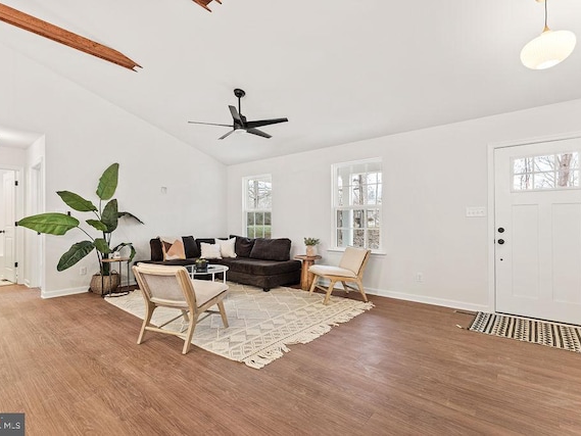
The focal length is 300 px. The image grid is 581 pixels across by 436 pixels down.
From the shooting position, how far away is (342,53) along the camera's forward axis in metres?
3.28

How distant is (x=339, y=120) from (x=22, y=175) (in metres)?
5.92

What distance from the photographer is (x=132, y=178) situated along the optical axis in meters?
5.58

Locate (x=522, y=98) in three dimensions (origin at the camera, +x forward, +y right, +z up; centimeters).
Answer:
(350, 266, 138)

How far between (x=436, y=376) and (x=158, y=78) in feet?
16.5

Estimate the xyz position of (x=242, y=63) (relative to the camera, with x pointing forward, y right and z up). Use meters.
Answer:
(3.72, -0.61, 1.94)

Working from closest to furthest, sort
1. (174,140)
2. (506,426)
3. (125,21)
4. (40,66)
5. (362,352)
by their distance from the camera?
(506,426)
(362,352)
(125,21)
(40,66)
(174,140)

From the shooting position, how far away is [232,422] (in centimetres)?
176

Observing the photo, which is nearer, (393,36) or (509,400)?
(509,400)

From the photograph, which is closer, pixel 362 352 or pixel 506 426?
pixel 506 426

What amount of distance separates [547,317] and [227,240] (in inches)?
203

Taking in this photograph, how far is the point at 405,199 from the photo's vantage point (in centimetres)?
457

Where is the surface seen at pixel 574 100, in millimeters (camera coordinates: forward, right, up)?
(3419, 3165, 1312)

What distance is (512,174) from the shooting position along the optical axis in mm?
3774

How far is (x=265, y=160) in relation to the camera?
6.41 m

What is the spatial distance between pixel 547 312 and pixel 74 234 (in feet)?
22.4

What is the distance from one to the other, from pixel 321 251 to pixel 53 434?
438 centimetres

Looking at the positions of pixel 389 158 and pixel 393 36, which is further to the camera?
pixel 389 158

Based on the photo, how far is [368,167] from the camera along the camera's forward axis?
5.08m

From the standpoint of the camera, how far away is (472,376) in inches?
91.4

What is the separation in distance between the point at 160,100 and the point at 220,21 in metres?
2.35

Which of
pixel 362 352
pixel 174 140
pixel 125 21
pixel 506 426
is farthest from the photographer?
pixel 174 140

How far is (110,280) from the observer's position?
4.77 meters
